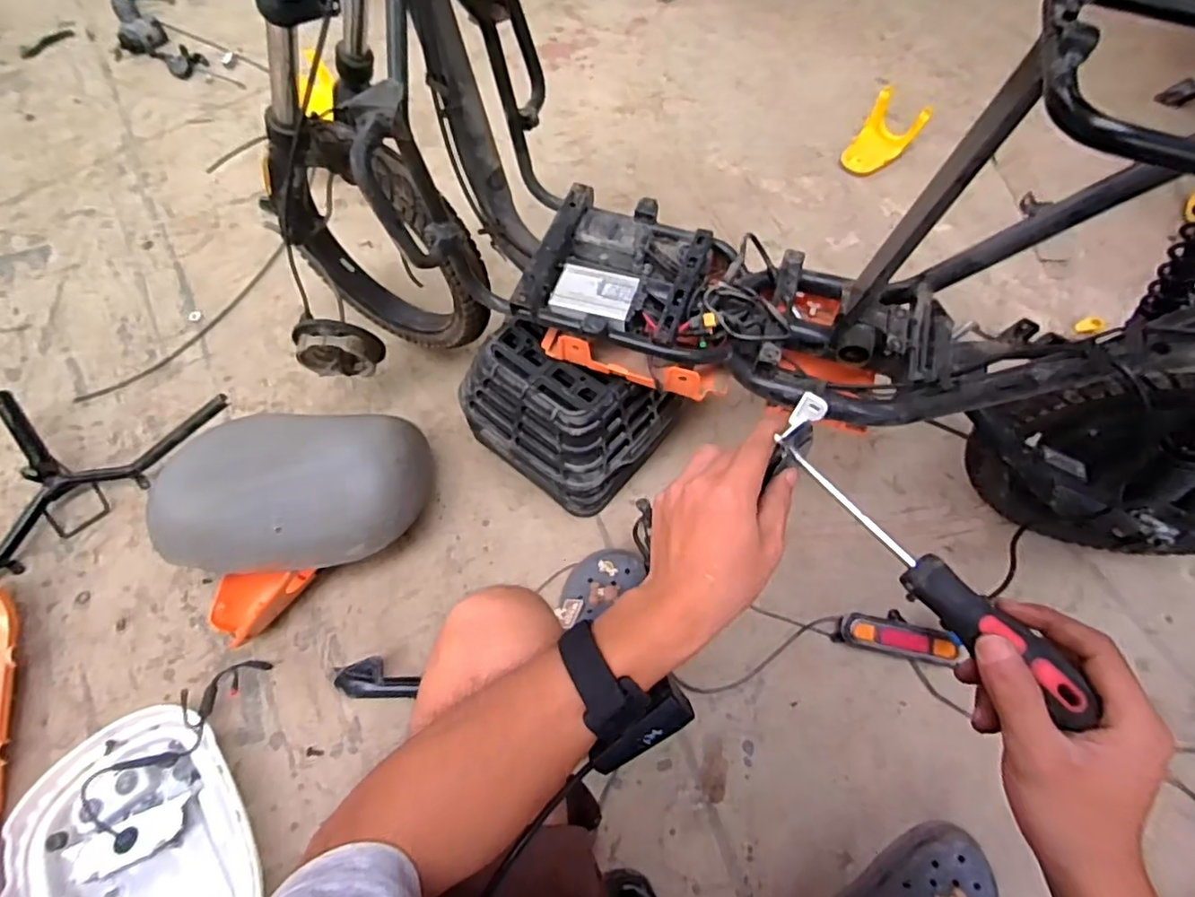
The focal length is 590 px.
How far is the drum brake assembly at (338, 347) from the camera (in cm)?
87.0
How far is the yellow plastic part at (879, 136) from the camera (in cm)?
125.0
